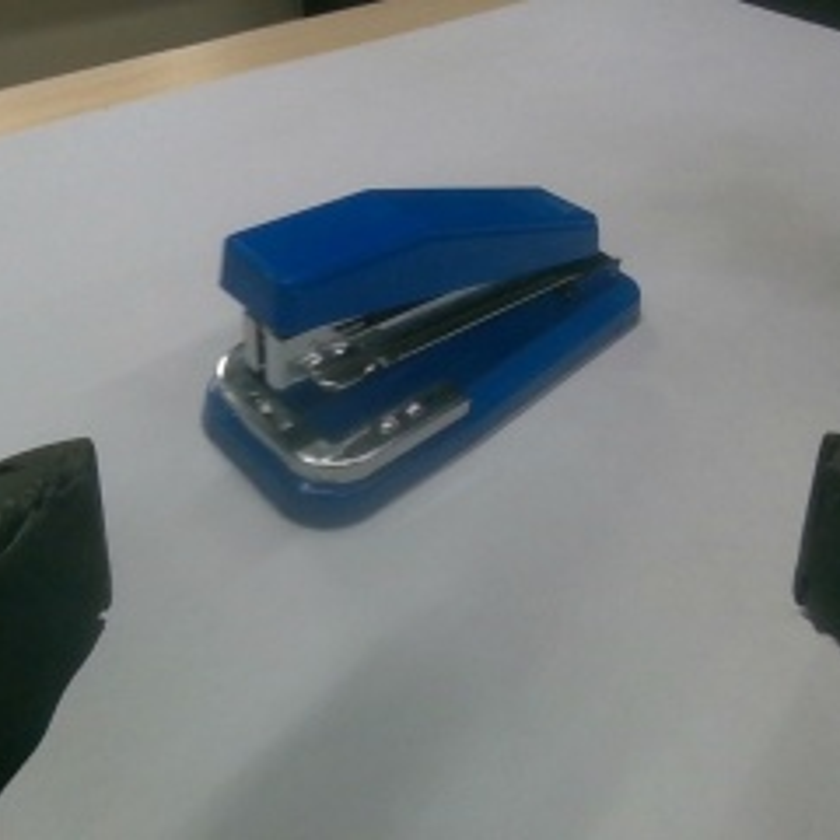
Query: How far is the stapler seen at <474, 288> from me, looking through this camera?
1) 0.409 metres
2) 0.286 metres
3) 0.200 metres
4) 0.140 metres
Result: 3) 0.200 metres
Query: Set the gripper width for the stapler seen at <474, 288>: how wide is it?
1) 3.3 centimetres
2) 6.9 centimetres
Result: 2) 6.9 centimetres
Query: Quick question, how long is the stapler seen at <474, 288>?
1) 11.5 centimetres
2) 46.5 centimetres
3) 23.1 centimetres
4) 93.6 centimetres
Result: 1) 11.5 centimetres
